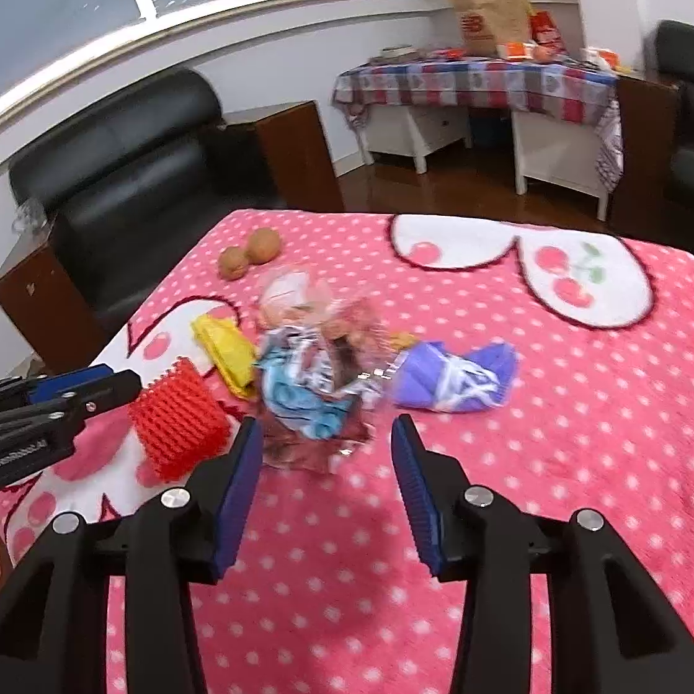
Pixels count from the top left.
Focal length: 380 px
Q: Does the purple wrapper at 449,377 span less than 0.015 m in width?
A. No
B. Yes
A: A.
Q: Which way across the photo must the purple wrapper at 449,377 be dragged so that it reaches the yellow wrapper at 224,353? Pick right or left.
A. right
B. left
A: B.
